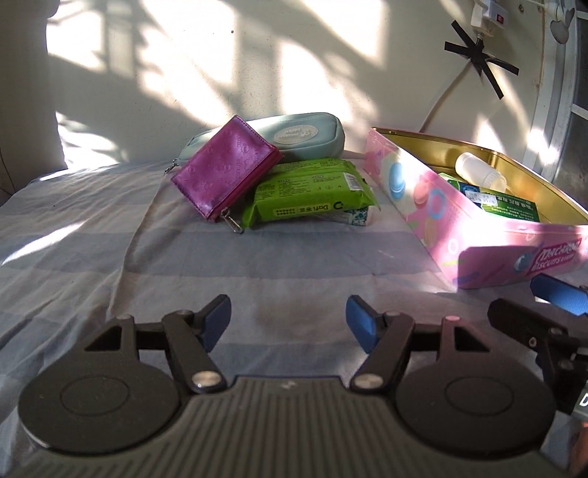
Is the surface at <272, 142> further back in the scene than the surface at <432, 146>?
no
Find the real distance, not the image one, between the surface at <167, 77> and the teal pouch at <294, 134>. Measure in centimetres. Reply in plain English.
My estimate is 24.9 centimeters.
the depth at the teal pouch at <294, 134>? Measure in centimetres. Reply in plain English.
Roughly 32.1 centimeters.
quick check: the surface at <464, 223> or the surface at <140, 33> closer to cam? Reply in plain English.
The surface at <464, 223> is nearer.
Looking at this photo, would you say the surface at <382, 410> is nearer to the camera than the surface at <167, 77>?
yes
